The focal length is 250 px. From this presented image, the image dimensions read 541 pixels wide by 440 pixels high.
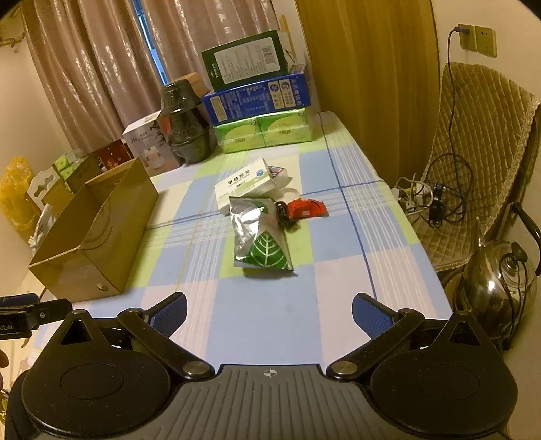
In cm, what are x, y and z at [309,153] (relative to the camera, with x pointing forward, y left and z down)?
(60.1, -10.0, -20.1)

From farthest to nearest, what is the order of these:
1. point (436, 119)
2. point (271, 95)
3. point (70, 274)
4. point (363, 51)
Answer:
1. point (436, 119)
2. point (363, 51)
3. point (271, 95)
4. point (70, 274)

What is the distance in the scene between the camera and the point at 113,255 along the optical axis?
1.356 feet

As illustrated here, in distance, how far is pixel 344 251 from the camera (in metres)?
0.364

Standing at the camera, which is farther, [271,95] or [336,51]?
[336,51]

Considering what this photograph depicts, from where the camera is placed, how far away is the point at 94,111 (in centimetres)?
140.9

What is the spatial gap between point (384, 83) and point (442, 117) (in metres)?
0.237

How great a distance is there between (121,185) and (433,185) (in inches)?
38.41

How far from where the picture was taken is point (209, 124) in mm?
687

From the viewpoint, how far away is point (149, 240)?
51.9cm

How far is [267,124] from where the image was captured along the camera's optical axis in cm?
63.0

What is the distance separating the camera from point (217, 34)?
3.915ft

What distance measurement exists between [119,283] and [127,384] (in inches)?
17.57

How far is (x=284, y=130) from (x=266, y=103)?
8.7 centimetres

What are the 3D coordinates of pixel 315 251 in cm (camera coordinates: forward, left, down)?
(37.9, -7.0, 2.5)

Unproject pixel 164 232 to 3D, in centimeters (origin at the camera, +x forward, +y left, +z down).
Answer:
(52.2, 23.0, -0.4)

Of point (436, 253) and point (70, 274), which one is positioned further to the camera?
point (436, 253)

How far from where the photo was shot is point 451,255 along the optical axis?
0.642 metres

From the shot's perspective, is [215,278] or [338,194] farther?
[338,194]

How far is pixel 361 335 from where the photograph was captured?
10.42 inches

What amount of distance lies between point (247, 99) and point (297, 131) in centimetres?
15.8

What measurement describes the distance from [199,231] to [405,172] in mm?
901

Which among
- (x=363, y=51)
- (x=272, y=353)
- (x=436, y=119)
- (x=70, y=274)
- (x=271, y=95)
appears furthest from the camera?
(x=436, y=119)
